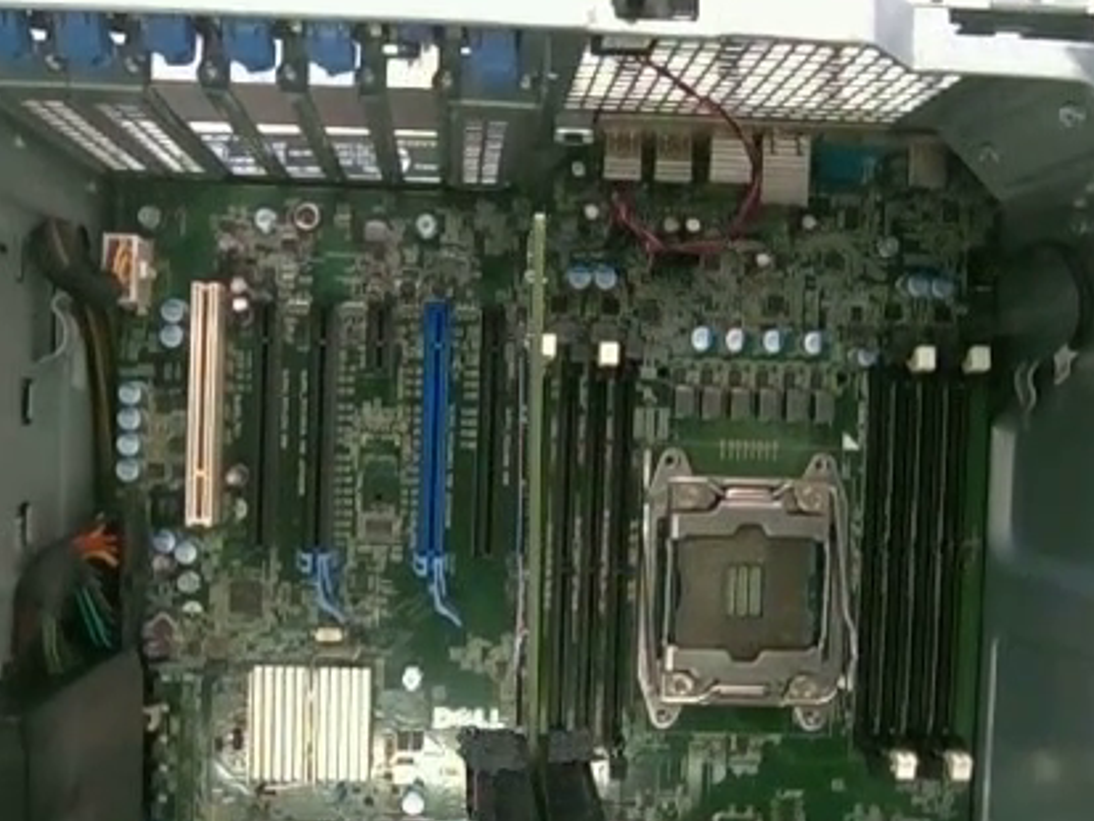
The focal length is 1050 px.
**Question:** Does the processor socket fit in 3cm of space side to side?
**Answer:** no

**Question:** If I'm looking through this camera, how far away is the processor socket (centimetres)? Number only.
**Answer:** 38.1

